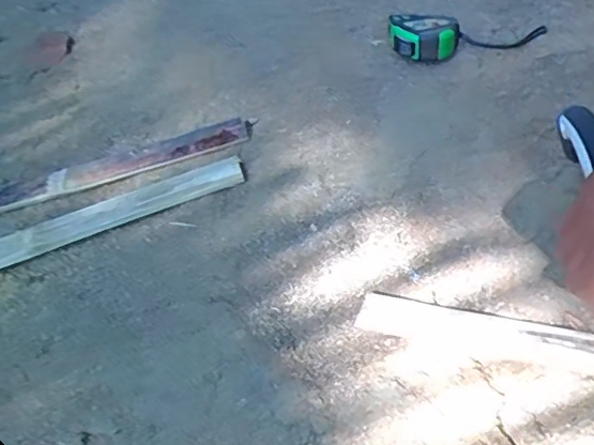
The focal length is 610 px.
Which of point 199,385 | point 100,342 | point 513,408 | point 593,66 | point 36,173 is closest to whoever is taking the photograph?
point 513,408

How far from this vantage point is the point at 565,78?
0.668m

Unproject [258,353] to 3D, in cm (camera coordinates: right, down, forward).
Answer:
(-3.2, 11.0, 51.4)

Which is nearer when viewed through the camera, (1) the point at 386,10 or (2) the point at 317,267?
(2) the point at 317,267

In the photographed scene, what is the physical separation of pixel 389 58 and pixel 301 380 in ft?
1.405

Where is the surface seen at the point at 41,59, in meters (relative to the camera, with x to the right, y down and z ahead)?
(-0.387, -0.247, 0.950)

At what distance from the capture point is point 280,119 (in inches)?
28.21

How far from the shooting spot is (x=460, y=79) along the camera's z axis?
69.6cm

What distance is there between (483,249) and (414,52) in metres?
0.283

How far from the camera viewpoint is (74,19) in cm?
105.3

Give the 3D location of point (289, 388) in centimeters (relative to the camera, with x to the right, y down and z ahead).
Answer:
(-0.6, 13.3, 48.8)

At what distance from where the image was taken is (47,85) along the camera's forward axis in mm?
910

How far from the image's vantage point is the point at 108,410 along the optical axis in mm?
501

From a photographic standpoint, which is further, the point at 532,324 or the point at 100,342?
the point at 100,342

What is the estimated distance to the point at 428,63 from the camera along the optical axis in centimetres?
72.5

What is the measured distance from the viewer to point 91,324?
0.572 metres

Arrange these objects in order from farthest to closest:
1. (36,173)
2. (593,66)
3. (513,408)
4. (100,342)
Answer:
(36,173)
(593,66)
(100,342)
(513,408)

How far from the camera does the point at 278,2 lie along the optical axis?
36.20 inches

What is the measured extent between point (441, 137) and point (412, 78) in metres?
0.107

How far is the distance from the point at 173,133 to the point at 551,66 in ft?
1.469

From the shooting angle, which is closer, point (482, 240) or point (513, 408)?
point (513, 408)

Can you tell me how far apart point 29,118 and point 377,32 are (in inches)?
18.98

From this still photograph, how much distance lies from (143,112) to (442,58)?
378 millimetres
